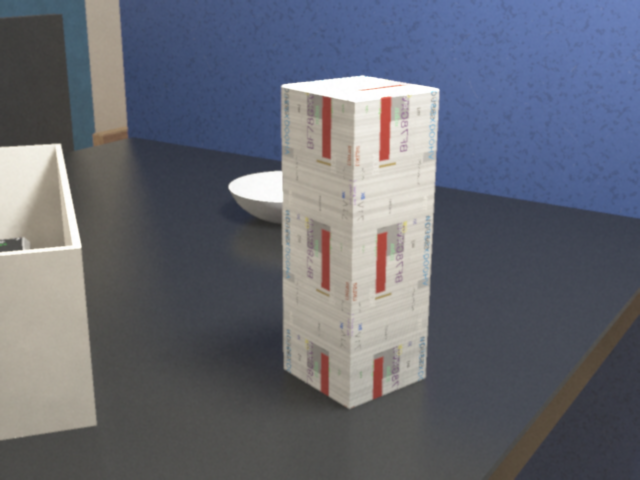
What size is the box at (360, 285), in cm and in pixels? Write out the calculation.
Physical span: about 21.8 cm
Endpoints: (360, 77), (360, 404)
Span in the image = 404 - 77 = 327 px
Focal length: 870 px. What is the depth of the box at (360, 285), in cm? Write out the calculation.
Depth = focal length * physical span / span in the image = 870 * 21.8 / 327 = 58.0 cm
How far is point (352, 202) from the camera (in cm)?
52.7
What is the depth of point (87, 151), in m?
1.295
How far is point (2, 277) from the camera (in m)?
0.505
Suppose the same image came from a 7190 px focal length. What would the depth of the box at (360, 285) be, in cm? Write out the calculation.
Depth = focal length * physical span / span in the image = 7190 * 21.8 / 327 = 479.3 cm
